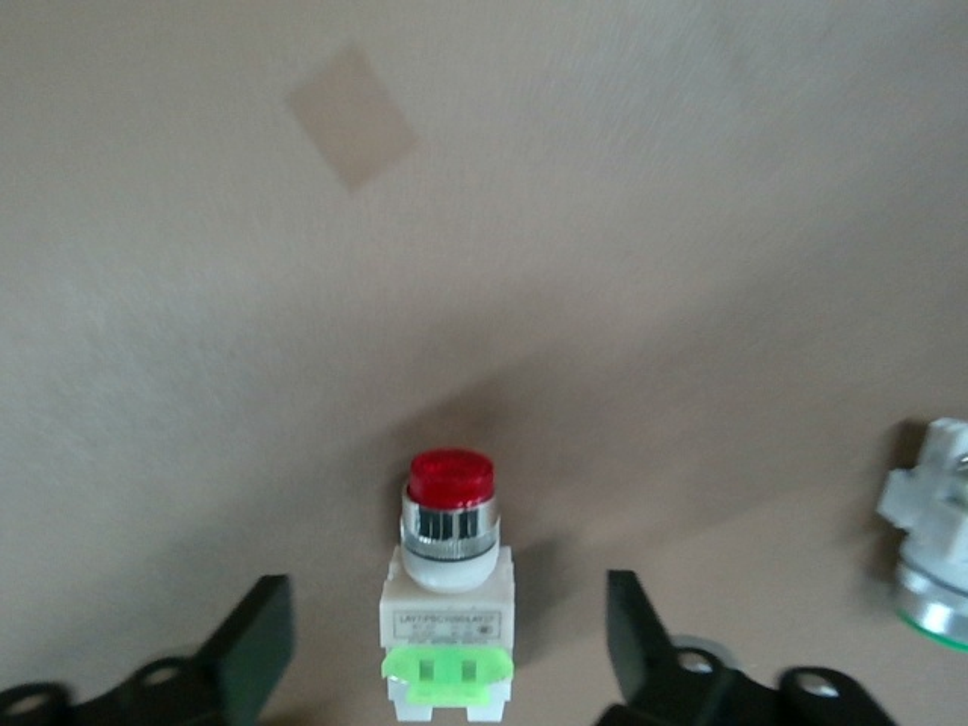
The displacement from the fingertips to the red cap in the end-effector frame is 0 mm to the left, 35 mm up and 7 mm back.
